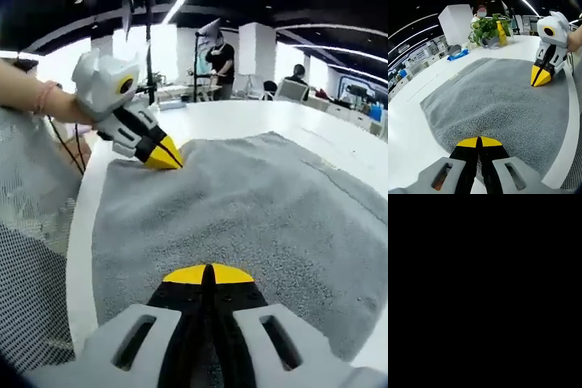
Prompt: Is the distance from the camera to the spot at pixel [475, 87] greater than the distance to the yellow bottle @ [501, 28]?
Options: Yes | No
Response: No

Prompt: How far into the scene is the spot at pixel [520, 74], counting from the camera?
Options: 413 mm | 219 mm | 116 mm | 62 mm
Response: 219 mm

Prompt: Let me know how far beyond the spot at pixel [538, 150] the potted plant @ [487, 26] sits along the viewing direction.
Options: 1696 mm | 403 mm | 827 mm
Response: 403 mm

